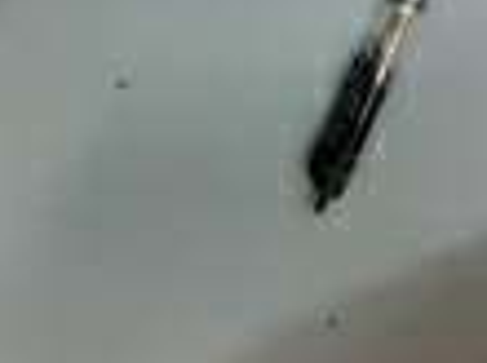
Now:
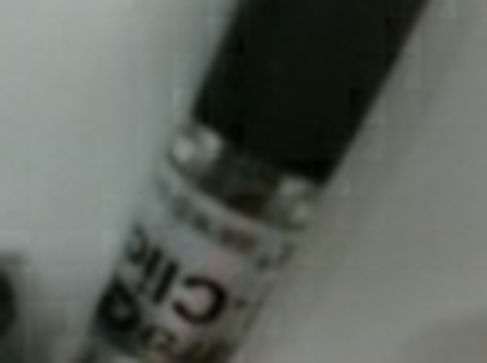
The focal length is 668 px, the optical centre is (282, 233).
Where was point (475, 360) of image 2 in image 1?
out of view
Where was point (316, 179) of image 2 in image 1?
out of view
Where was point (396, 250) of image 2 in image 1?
out of view
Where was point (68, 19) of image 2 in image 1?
out of view
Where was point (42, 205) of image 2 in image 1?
out of view
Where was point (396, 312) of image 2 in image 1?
out of view
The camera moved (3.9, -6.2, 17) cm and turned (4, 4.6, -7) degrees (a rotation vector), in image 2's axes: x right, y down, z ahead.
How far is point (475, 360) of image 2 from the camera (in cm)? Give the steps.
Same point in image 1: out of view, so can't triangulate
Depth by eye ≈ 6.4 cm
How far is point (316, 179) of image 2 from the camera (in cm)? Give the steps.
Same point in image 1: out of view, so can't triangulate
Depth by eye ≈ 4.8 cm
